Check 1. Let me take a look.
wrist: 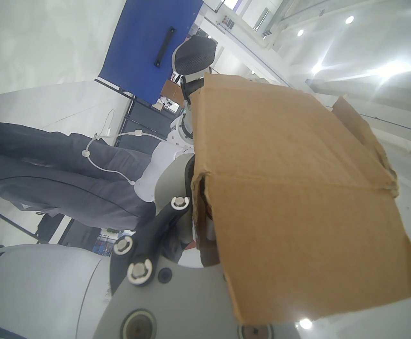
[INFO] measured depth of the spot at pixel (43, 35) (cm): 21
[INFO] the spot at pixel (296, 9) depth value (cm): 436
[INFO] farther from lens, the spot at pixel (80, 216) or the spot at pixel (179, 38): spot at pixel (80, 216)
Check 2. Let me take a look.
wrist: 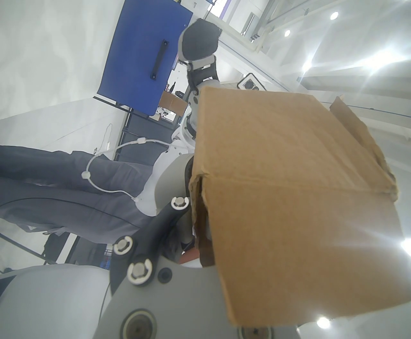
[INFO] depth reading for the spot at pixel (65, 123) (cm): 154
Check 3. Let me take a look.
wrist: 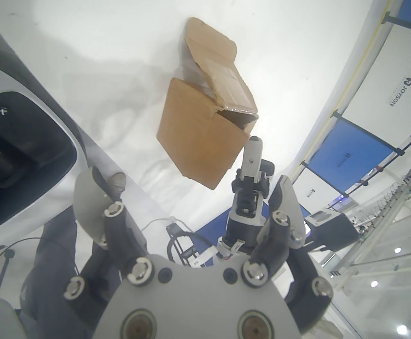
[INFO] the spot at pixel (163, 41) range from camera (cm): 14
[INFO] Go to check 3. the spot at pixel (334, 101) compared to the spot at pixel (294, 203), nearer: spot at pixel (294, 203)
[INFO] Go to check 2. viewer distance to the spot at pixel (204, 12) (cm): 422
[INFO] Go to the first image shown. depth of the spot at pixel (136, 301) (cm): 5
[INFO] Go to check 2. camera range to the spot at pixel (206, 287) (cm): 5
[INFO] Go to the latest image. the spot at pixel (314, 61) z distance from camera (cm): 30
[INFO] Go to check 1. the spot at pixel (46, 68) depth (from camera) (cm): 25
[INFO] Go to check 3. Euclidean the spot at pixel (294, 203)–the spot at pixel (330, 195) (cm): 450
